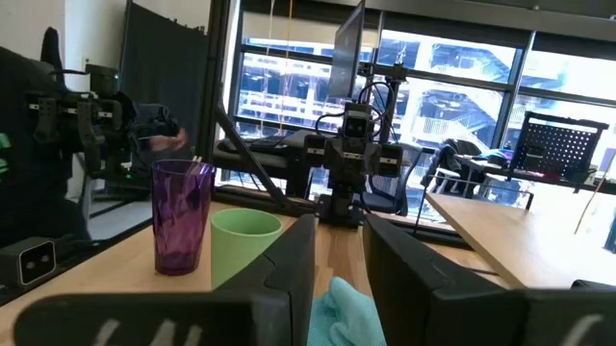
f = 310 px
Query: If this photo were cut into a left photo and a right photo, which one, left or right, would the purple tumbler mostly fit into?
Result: left
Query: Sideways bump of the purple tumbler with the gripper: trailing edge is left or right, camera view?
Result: right
